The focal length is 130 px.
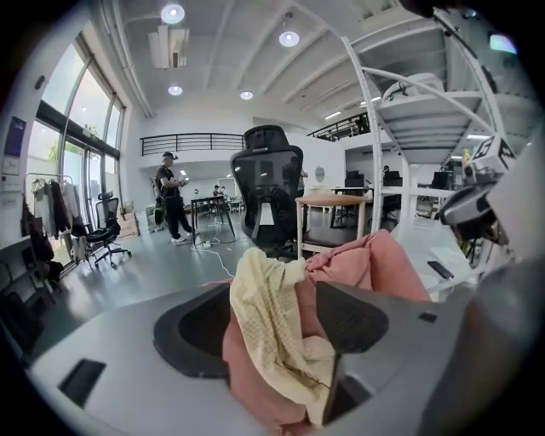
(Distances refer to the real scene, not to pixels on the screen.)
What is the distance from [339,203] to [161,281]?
5.606 ft

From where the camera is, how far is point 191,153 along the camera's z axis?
4648mm

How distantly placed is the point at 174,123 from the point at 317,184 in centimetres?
648.2

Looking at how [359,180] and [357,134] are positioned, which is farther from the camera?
[357,134]

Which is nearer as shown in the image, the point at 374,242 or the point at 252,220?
the point at 374,242

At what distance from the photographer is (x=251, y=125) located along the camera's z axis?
564.4 cm

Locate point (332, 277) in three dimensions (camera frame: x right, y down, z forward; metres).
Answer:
(0.155, 0.155, 0.304)

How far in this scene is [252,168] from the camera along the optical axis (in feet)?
2.828

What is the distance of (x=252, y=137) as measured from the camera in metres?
0.777

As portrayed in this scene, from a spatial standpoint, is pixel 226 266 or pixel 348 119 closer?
pixel 226 266

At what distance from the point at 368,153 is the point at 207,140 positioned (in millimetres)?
6944

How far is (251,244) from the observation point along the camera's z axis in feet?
5.956

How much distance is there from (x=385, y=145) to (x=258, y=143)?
5.096m

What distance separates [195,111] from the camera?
420.7 cm

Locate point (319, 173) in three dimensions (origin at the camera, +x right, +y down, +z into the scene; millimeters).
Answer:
(1615, -1590, 4241)

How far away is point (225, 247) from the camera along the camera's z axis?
178.8 cm

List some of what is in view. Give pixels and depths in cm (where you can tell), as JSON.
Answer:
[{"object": "cloth", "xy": [272, 333]}, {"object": "black office chair", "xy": [268, 188], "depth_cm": 90.1}, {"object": "standing person", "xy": [172, 200], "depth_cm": 188.0}]

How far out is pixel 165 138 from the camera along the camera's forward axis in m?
3.943
